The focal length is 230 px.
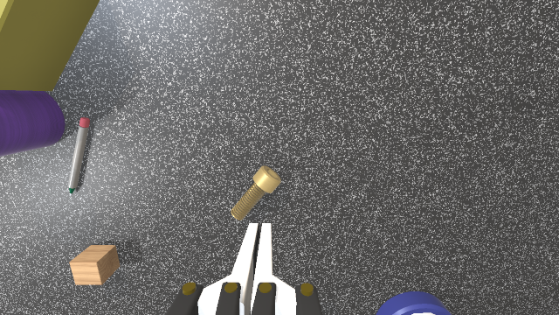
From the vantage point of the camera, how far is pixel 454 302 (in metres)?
0.28

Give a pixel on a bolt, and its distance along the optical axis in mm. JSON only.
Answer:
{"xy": [256, 192], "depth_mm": 220}

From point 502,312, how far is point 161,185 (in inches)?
17.27

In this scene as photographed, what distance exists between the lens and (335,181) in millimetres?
237

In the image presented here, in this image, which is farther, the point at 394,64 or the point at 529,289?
the point at 529,289

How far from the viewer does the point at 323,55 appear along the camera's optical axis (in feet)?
0.68

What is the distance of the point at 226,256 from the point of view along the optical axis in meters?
0.26

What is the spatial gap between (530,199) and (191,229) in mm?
370

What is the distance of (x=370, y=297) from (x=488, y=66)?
0.906 ft

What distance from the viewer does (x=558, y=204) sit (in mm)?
243

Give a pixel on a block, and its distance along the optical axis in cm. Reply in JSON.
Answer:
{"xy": [94, 264], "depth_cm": 23.2}

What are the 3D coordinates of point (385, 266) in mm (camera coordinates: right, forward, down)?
(125, 265, 128)

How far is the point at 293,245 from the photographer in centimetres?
25.8

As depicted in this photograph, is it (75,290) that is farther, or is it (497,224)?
(75,290)

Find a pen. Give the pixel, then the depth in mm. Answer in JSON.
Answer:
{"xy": [79, 153], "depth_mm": 224}

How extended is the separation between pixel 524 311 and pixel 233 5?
0.48 m

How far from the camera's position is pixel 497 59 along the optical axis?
0.677ft

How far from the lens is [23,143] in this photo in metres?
0.19

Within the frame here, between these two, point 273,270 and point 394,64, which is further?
point 273,270

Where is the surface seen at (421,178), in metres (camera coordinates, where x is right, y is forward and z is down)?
(0.149, 0.236, 0.022)
